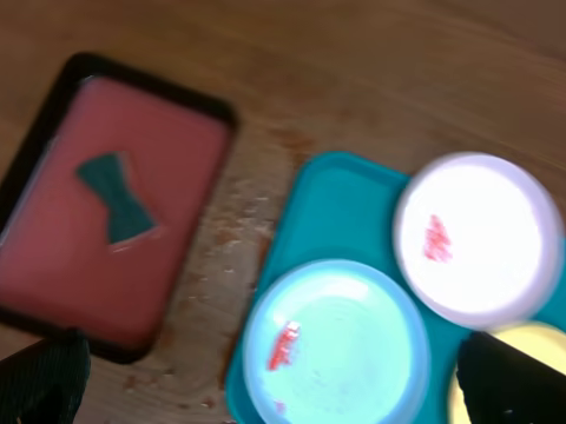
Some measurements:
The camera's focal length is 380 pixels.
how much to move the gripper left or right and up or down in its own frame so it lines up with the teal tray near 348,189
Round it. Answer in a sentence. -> The gripper should go 3 in to the right and 4 in down.
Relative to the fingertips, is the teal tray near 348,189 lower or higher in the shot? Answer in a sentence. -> In the shot, the teal tray near 348,189 appears higher than the fingertips.
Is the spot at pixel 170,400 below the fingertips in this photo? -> Yes.
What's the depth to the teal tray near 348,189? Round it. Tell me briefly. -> Close to 17 in.
